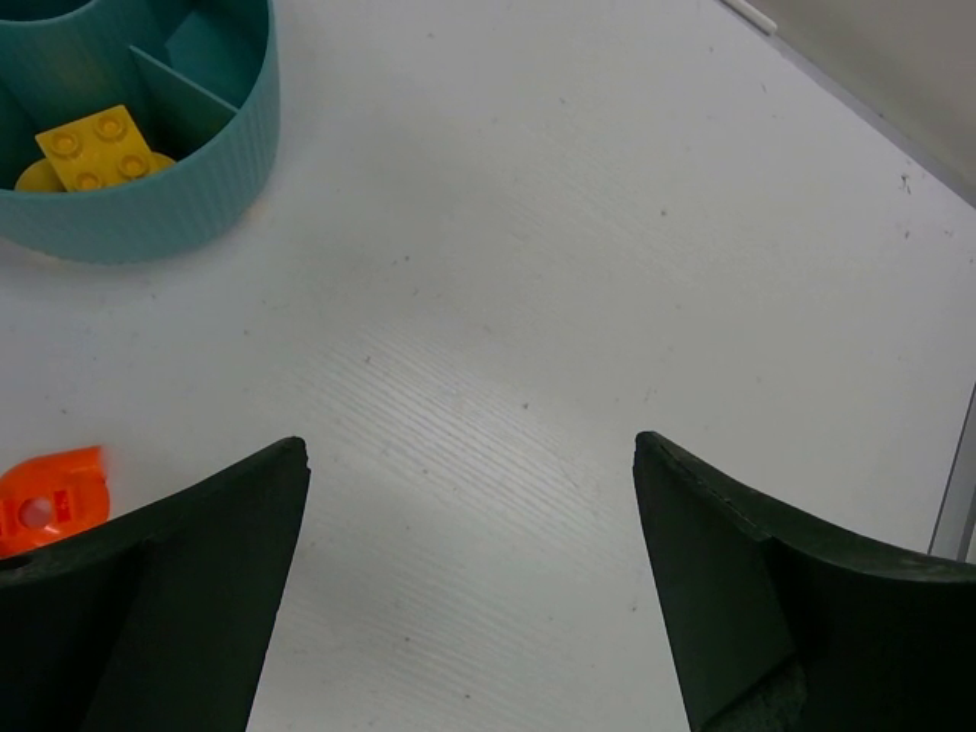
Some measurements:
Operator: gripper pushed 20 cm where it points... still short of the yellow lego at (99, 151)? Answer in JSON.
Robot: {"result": false}
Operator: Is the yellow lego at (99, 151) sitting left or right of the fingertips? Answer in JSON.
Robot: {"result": "left"}
